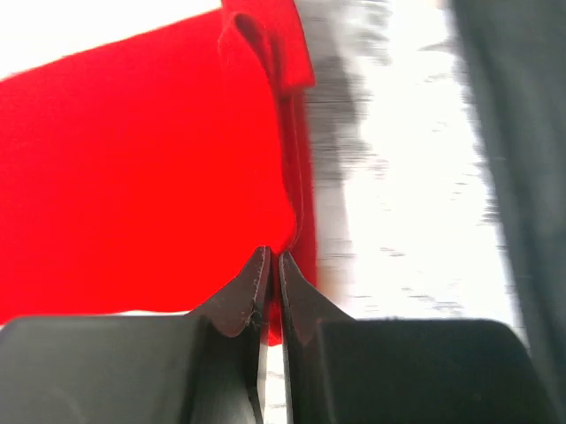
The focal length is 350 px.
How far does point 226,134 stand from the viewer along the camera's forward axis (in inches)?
8.80

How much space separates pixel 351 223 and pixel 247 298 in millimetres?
134

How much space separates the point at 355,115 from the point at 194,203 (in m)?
0.117

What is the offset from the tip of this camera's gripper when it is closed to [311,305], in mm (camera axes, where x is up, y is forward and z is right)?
(-4, -64, 10)

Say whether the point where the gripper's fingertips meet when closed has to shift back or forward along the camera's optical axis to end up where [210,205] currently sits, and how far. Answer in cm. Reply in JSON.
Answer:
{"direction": "forward", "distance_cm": 7.7}

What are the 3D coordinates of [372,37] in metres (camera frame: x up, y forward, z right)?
(0.108, 0.209, 0.059)

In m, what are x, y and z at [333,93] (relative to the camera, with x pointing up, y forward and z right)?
(0.076, 0.214, 0.036)

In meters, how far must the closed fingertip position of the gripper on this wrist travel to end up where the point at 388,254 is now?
0.089

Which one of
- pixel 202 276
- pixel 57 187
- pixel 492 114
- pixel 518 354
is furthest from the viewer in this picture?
pixel 57 187

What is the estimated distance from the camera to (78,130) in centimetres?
25.1

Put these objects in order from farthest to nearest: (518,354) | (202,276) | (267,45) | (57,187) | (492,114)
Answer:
(57,187), (202,276), (492,114), (267,45), (518,354)

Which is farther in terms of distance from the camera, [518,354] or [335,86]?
[335,86]

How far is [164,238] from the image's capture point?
234 millimetres

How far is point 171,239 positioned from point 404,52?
188 mm

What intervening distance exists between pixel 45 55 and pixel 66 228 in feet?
0.449

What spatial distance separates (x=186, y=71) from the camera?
9.11 inches

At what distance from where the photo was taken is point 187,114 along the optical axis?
230 millimetres

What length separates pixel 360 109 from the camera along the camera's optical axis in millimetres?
210

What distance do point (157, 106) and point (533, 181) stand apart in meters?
0.234

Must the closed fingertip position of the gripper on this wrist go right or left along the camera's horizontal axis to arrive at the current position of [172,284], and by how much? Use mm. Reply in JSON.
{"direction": "left", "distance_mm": 68}

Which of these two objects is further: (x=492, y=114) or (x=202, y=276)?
(x=202, y=276)

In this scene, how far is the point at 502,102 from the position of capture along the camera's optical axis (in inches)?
7.55

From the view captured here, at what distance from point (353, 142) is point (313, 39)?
71 mm

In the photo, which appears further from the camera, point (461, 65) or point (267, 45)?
point (461, 65)

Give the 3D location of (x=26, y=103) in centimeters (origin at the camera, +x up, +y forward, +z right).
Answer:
(8.6, 26.3, -19.1)

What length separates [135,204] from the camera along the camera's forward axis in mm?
239

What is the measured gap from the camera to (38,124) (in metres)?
0.259
